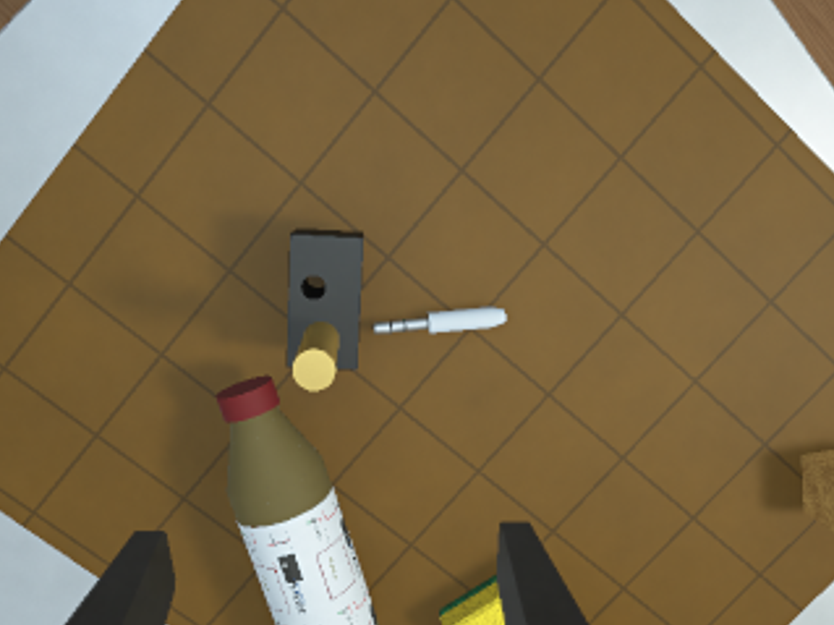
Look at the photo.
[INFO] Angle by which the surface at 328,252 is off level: 0 deg
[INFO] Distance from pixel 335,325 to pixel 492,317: 8.8 centimetres
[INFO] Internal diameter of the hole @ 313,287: 1.2 centimetres
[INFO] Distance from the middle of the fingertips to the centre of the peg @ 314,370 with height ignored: 1.5 centimetres
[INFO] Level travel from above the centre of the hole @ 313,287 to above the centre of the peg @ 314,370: 2.5 centimetres
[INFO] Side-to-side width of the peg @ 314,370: 1.7 centimetres
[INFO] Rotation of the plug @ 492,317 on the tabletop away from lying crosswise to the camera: 5 deg
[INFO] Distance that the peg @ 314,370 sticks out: 6.1 centimetres
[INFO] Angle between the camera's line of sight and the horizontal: 79 deg
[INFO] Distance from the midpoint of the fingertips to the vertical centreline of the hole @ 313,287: 2.4 centimetres
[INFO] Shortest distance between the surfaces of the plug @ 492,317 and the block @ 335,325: 0.8 centimetres
